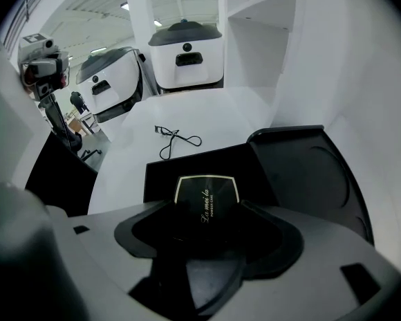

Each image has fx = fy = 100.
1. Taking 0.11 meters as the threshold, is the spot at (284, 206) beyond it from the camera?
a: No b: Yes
a: No
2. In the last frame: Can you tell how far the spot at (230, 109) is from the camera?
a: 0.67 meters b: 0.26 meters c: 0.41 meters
b: 0.26 meters
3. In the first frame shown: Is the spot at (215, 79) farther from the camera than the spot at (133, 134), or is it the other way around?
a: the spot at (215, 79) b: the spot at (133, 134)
a: the spot at (215, 79)
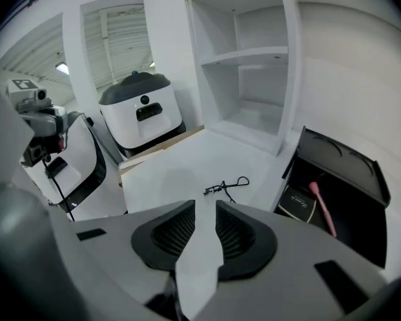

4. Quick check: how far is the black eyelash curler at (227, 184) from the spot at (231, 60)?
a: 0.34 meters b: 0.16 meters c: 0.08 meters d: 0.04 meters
a: 0.34 meters
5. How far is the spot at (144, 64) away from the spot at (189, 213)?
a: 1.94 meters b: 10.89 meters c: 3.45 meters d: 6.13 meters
d: 6.13 meters
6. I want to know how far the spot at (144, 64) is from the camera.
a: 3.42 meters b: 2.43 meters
a: 3.42 meters
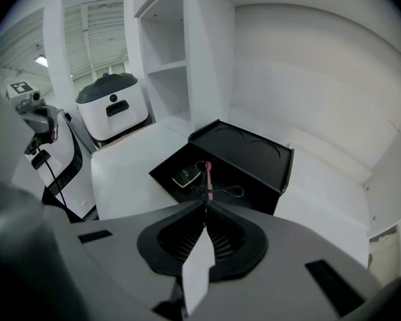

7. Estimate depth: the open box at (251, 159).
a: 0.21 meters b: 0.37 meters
a: 0.21 meters
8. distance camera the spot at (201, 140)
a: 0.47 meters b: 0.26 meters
b: 0.26 meters
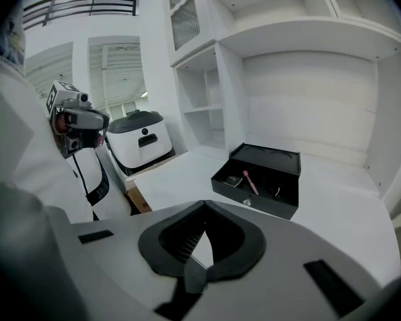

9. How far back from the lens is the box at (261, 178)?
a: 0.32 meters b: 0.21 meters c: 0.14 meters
a: 0.32 meters
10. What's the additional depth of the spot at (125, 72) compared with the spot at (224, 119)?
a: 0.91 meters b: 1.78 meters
b: 1.78 meters
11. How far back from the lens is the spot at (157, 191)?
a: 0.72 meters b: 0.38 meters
b: 0.38 meters
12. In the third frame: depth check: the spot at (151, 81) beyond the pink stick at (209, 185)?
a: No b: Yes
b: Yes
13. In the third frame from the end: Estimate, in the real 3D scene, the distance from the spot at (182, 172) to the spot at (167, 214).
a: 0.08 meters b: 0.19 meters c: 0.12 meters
b: 0.19 meters
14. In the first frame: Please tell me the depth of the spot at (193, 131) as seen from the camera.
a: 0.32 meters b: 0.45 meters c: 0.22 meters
c: 0.22 meters
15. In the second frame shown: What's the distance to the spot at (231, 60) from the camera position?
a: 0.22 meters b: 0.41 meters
a: 0.22 meters
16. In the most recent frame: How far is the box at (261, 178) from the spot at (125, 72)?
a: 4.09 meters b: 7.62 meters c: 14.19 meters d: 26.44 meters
a: 4.09 meters
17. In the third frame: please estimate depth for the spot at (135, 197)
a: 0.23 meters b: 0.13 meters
a: 0.23 meters
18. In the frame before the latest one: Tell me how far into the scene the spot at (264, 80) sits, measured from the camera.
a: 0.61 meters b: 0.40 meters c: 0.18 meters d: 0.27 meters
d: 0.27 meters
